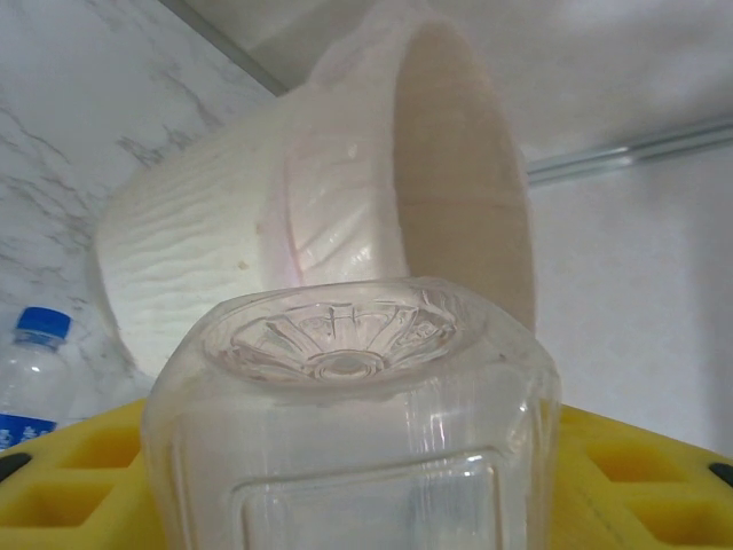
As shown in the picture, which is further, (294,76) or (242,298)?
(294,76)

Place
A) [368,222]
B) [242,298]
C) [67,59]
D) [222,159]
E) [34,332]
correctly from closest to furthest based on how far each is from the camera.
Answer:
[368,222] < [242,298] < [222,159] < [34,332] < [67,59]

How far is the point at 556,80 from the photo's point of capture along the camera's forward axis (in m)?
0.593

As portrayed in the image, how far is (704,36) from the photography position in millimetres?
511

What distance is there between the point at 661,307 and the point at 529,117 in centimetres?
34.6

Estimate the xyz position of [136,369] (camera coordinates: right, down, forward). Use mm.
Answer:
(-200, 85, 391)

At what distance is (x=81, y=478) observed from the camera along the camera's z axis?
5.8cm

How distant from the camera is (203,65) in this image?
19.36 inches

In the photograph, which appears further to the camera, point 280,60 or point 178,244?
point 280,60

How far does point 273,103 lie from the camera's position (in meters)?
0.285

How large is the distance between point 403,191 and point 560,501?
0.406 m

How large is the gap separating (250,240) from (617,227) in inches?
26.68

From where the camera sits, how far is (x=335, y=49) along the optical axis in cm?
23.2

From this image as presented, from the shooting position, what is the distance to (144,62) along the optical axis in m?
0.431

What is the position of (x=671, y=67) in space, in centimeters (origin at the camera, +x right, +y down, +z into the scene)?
(38.7, -25.9, 55.9)

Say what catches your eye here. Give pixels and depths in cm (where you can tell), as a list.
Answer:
- clear bottle [349, 441]
- bin [332, 218]: 20.4 cm

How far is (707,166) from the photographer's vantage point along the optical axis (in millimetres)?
676

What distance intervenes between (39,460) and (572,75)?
0.669 m
